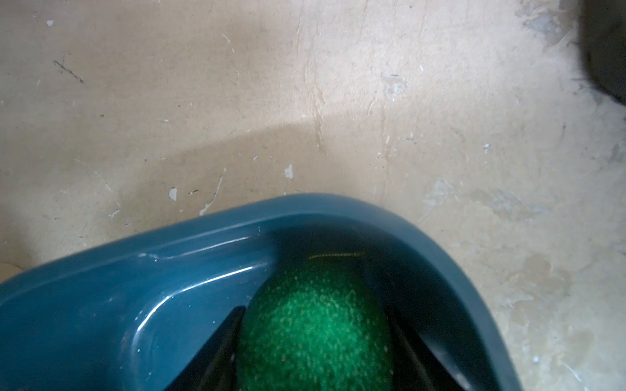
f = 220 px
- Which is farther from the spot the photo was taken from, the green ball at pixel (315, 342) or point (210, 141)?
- point (210, 141)
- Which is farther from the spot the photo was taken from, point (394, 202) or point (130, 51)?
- point (130, 51)
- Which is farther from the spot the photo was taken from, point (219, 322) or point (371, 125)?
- point (371, 125)
